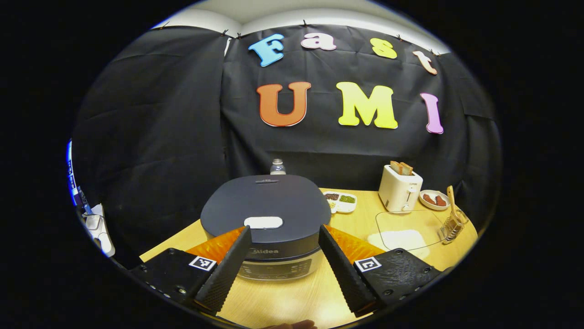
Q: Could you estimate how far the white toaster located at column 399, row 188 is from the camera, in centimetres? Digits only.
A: 39.1
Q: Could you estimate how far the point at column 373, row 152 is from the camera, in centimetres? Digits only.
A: 67.2
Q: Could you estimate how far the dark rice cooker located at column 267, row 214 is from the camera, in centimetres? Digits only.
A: 20.4
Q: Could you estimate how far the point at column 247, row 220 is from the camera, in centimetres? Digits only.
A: 18.7
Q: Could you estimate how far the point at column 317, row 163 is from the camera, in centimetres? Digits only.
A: 75.8
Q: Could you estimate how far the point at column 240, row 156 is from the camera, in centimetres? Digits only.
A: 84.7
